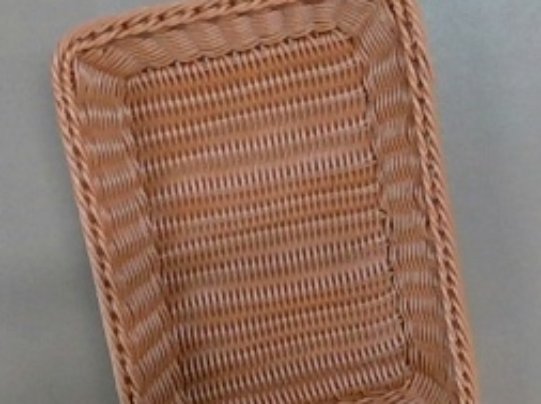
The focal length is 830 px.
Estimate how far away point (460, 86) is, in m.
0.597
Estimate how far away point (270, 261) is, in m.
0.618
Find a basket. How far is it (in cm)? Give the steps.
Location: (249, 133)
Edges: (95, 276), (447, 203)
Size in pixels = √((447 − 95)² + (276 − 203)²) = 359 px
Real size ≈ 24.2 cm
Distance from the camera = focal length × real size / size in pixels = 830 × 24.2 / 359 = 55.9 cm
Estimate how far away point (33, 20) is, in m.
0.596
